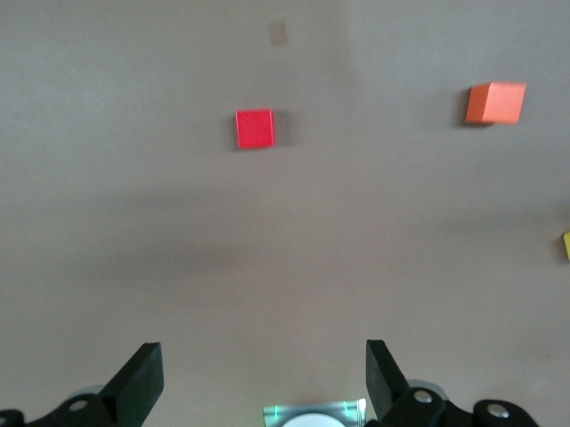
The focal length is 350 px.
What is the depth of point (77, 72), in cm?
48.4
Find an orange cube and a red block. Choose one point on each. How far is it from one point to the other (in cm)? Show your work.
Orange cube: at (495, 101), depth ≈ 45.7 cm
Red block: at (254, 124), depth ≈ 46.4 cm
Difference in the image plane ≈ 32.4 cm
Depth difference = 46.4 - 45.7 = 0.7 cm
Straight-line distance = √(difference in the image plane² + depth difference²) = √(32.4² + 0.7²) = 32.4 cm
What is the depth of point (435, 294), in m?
0.585
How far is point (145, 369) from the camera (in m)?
0.132
